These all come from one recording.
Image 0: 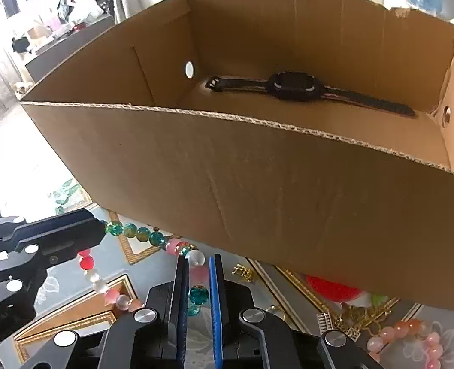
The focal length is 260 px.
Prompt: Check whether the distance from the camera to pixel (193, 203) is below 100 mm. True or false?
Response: false

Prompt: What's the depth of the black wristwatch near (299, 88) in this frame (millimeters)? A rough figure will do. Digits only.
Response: 269

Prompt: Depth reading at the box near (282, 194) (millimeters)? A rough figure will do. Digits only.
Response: 98

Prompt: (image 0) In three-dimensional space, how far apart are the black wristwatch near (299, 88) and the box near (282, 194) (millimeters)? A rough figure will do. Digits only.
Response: 210

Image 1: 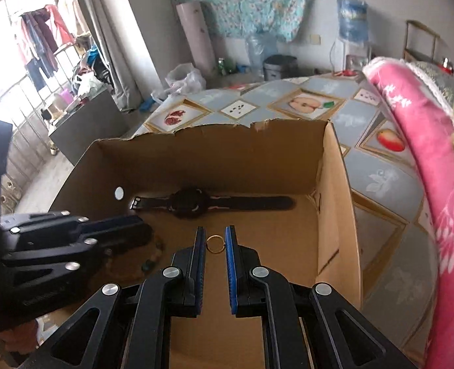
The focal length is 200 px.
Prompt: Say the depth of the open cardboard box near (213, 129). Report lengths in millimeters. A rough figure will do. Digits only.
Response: 208

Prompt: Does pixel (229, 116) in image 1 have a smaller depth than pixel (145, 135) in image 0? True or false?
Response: false

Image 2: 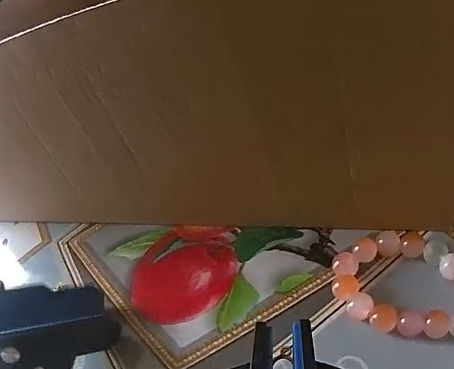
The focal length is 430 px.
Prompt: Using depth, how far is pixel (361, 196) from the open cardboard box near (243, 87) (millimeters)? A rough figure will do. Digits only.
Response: 61

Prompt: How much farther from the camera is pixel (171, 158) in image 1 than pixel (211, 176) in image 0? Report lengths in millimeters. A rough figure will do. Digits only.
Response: 133

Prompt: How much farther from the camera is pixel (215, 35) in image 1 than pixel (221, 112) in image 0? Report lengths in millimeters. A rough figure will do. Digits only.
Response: 1221

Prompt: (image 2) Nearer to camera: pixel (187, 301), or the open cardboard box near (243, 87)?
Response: open cardboard box near (243, 87)

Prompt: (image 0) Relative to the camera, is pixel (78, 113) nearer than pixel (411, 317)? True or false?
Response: true

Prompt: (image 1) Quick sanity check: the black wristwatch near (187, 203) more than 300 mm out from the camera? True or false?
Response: false

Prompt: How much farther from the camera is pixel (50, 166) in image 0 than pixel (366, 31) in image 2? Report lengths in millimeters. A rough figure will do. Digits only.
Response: 172

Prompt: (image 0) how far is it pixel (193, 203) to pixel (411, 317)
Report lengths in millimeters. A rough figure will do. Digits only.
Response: 165

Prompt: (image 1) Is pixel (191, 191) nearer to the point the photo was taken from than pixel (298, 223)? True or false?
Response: false

